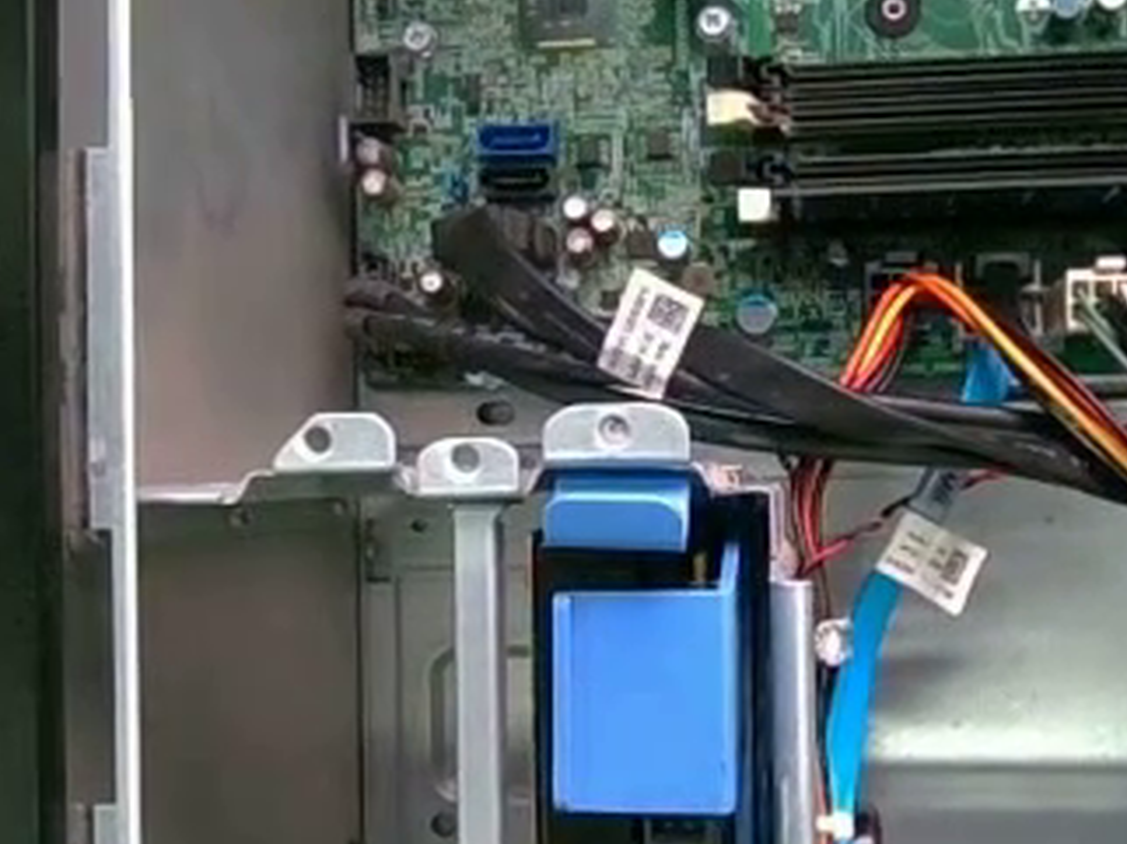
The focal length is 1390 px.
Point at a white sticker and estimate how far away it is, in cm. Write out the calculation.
Position in the image: (649, 330)
Endpoints: (623, 380), (670, 286)
Span in pixels = √((670 − 623)² + (380 − 286)²) = 105 px
Actual span ≈ 1.8 cm
Depth = focal length × actual span / span in pixels = 1390 × 1.8 / 105 = 23.8 cm
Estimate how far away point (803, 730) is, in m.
0.176
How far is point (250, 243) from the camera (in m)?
0.248
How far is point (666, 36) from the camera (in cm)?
30.4
